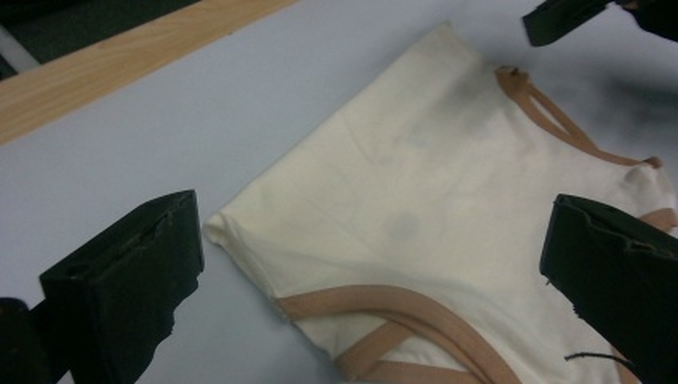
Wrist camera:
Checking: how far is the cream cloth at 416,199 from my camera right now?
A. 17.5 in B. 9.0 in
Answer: B. 9.0 in
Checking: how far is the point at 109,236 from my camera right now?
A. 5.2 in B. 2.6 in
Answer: B. 2.6 in
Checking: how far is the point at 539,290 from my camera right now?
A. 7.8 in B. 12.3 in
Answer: A. 7.8 in
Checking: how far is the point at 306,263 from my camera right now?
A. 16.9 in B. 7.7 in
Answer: B. 7.7 in
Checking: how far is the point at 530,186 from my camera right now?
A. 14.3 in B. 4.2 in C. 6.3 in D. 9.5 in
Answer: D. 9.5 in
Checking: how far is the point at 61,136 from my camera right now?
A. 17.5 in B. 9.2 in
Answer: B. 9.2 in
